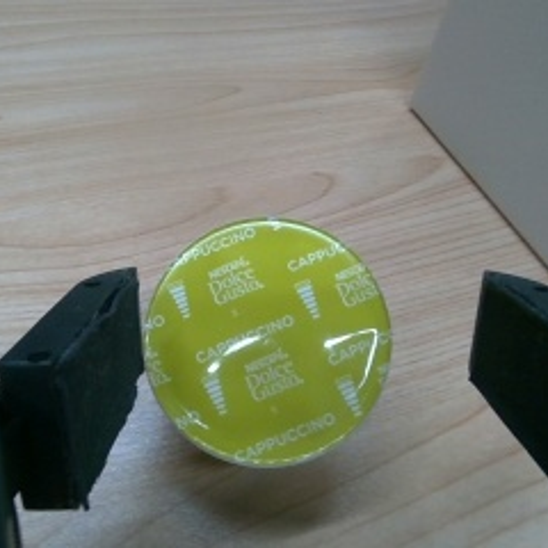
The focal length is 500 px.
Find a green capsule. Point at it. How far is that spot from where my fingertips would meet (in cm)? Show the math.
Where the fingertips would meet: pixel (303, 302), depth ≈ 11.2 cm
Green capsule: pixel (266, 341), depth ≈ 10.2 cm
Ahead = object depth - fingertip depth = 10.2 - 11.2 = -1.0 cm
Right of the fingertips ≈ -0.9 cm
Down from the fingertips ≈ 0.7 cm
Straight-line distance = sqrt(ahead^2 + right^2 + down^2) = sqrt((-1.0)^2 + (-0.9)^2 + 0.7^2) = 1.5 cm
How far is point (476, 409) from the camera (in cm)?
13.8
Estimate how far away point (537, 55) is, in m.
0.157
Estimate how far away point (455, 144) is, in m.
0.202
